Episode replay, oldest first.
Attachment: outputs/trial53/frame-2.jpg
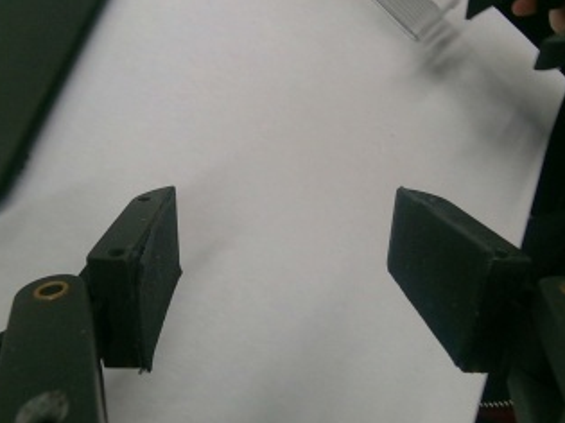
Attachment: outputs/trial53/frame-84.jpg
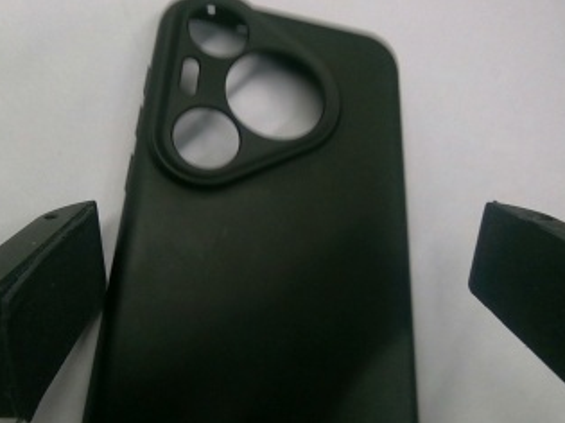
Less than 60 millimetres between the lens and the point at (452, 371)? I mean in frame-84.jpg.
Nope

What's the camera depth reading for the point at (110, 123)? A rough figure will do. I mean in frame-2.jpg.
158 millimetres

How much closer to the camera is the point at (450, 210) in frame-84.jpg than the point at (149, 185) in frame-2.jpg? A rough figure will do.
22 millimetres

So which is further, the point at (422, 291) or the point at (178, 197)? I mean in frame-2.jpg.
The point at (178, 197)

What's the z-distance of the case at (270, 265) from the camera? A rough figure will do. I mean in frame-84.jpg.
101 millimetres

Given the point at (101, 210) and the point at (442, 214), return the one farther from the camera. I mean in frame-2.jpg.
The point at (101, 210)

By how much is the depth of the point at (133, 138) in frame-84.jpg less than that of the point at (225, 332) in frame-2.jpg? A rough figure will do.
36 millimetres

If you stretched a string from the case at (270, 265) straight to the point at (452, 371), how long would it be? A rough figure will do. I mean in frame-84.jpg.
62 millimetres

